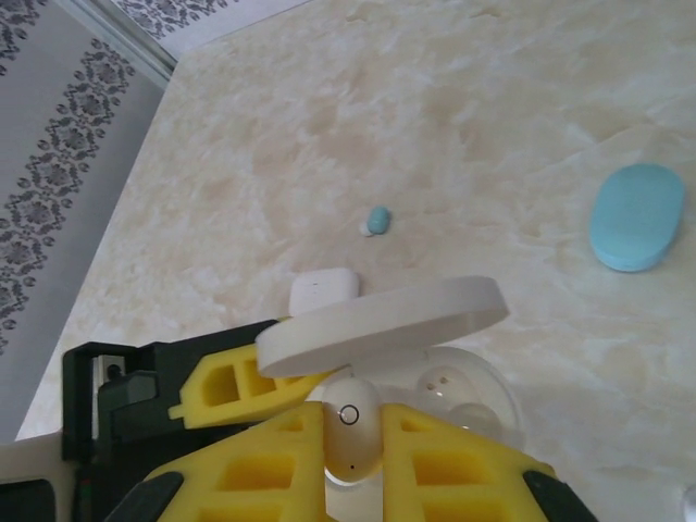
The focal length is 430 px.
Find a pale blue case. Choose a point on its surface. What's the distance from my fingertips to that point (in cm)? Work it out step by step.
Where the fingertips would meet: pixel (351, 427), depth: about 9.3 cm
Pale blue case: pixel (638, 206), depth: about 22.8 cm
Forward = object depth - fingertip depth = 22.8 - 9.3 = 13.5 cm
Right of the fingertips: about 15.6 cm
Down from the fingertips: about -6.7 cm
Straight-line distance = sqrt(forward^2 + right^2 + down^2) = sqrt(13.5^2 + 15.6^2 + (-6.7)^2) = 21.7 cm
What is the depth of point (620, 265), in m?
0.234
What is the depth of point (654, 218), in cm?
22.3
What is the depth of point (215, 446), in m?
0.072
